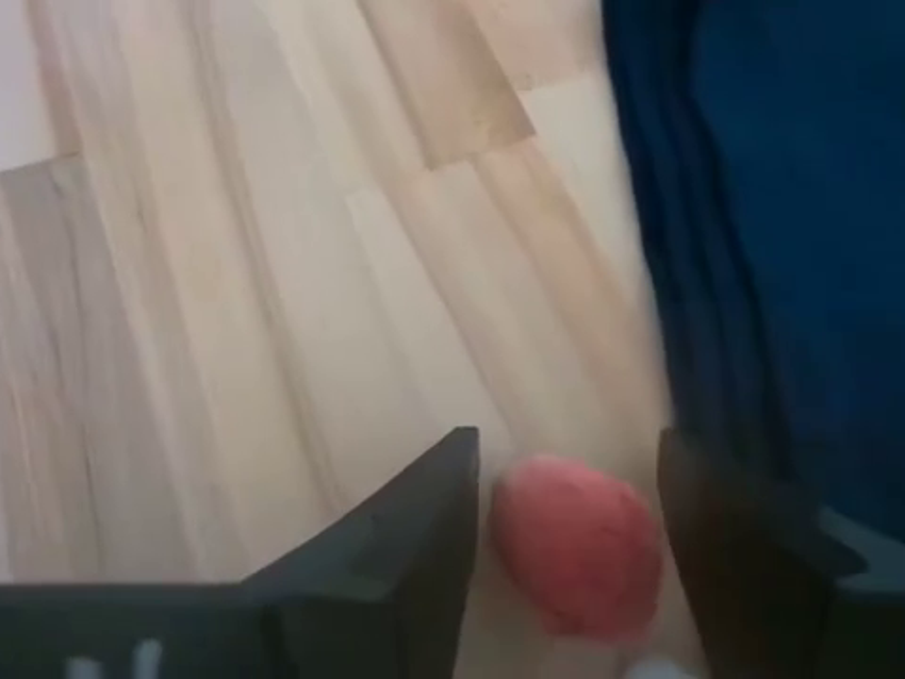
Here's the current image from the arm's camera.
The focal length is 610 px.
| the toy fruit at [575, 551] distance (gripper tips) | 1.0 inches. |
